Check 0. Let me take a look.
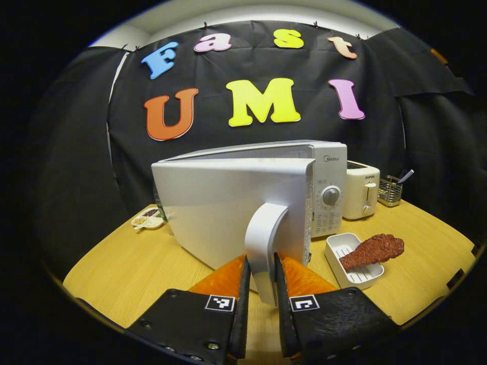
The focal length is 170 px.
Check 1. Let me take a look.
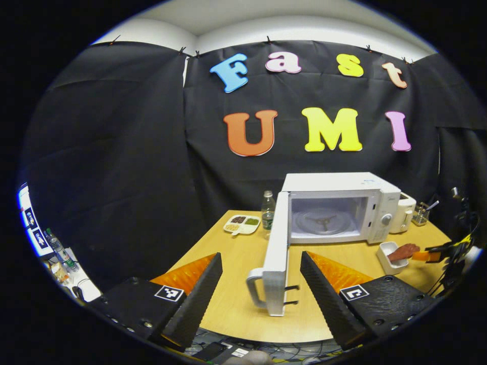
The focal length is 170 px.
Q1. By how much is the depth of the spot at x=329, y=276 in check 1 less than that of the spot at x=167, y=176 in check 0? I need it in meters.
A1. 0.172

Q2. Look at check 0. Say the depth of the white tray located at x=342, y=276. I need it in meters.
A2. 0.184

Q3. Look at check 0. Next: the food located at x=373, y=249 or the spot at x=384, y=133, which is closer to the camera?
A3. food located at x=373, y=249

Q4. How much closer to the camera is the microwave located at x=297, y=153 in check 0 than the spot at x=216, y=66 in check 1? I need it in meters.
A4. 0.506

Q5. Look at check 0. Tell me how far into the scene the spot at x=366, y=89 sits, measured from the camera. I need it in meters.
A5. 0.579

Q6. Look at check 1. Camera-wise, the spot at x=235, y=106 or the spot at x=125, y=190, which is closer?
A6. spot at x=125, y=190

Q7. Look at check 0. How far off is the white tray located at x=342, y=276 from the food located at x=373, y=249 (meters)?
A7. 0.074

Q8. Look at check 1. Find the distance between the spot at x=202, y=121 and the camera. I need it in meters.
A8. 0.881

